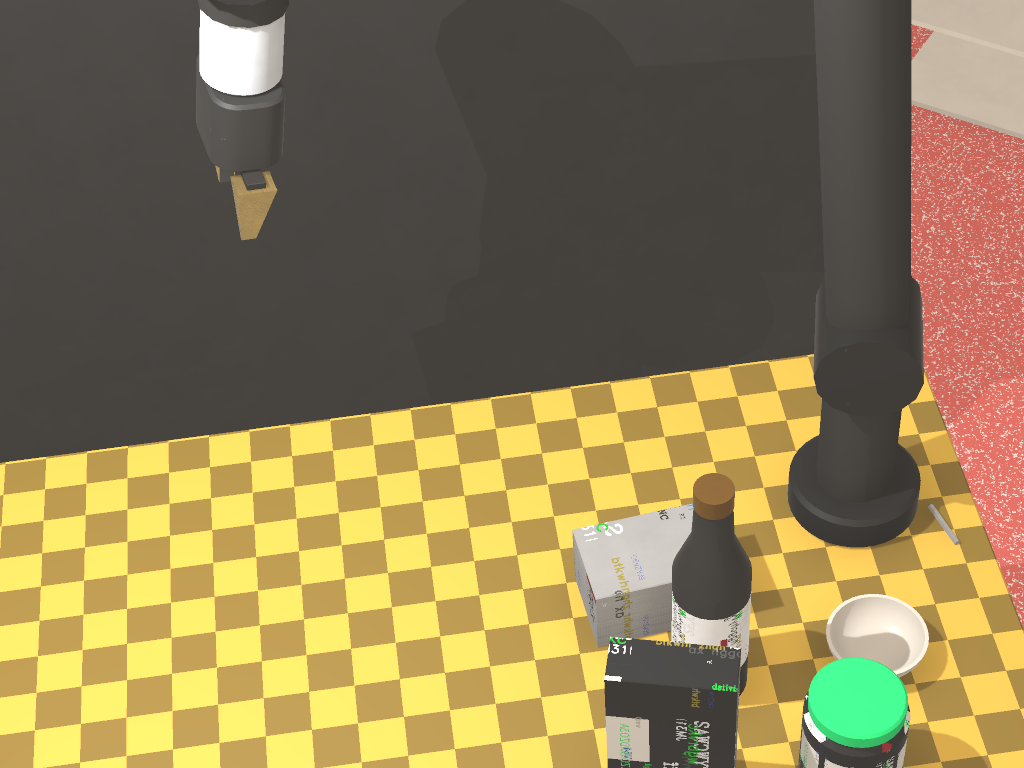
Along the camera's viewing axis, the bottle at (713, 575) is 1.47 metres out.
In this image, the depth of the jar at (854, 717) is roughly 1.45 metres.
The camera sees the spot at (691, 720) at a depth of 1.44 metres.
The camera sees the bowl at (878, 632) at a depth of 1.62 metres.
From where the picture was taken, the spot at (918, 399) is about 1.80 metres away.
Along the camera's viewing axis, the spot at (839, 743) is 1.45 metres out.
